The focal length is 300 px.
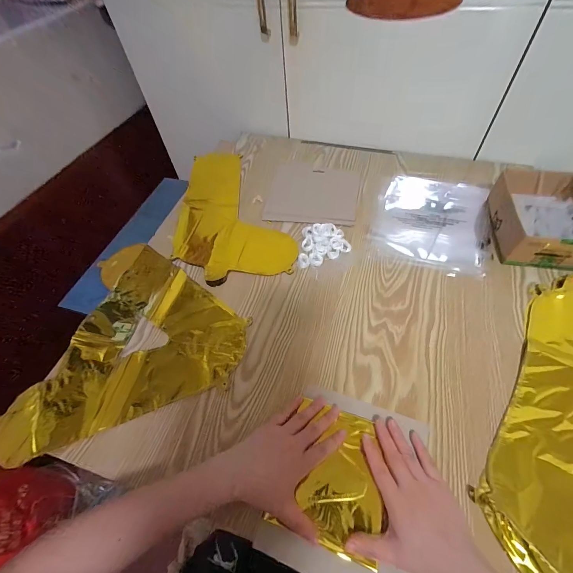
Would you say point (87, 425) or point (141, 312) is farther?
point (141, 312)

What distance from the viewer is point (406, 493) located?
0.328 m

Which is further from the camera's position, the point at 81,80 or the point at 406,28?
the point at 81,80

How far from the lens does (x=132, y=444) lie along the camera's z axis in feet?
1.312

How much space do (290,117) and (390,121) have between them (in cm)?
25.2

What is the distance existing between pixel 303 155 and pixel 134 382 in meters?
0.637

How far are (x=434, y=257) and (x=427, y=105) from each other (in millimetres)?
392

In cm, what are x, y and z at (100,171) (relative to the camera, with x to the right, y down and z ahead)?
(-59.2, -36.6, 95.1)

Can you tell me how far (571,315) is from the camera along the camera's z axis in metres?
0.458

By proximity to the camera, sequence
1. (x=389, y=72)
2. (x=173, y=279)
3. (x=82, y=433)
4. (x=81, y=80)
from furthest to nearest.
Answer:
1. (x=81, y=80)
2. (x=389, y=72)
3. (x=173, y=279)
4. (x=82, y=433)

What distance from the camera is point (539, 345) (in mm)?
434

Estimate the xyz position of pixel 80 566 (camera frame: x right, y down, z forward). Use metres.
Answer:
(-0.181, 0.245, 0.261)

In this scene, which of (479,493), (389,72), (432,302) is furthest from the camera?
(389,72)

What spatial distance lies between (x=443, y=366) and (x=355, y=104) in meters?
0.629

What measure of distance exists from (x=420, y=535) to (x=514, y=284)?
0.414m

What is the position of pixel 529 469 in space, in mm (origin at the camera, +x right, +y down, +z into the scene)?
(288, 217, 350)

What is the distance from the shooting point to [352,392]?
41.9 centimetres

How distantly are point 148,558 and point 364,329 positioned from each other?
56.0cm

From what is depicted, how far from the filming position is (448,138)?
723 millimetres

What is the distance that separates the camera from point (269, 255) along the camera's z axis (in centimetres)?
58.0

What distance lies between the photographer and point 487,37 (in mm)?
572

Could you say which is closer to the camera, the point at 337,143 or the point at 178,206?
the point at 178,206

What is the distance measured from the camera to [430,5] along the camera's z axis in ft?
1.830
